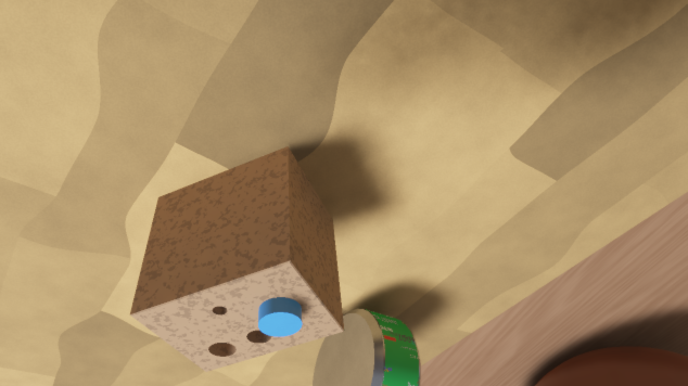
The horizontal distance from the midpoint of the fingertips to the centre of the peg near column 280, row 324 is 47 mm.
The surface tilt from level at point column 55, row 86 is 0 degrees.
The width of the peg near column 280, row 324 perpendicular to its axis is 18 mm.
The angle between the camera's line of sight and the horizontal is 48 degrees.
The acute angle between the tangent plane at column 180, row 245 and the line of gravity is 0 degrees.
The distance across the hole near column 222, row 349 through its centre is 13 mm.
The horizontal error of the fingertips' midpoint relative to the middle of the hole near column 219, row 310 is 57 mm.
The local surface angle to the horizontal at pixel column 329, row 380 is 90 degrees.
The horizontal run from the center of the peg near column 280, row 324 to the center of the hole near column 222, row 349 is 41 mm.
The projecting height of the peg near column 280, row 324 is 8 mm.
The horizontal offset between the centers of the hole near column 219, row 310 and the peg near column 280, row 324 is 25 mm.
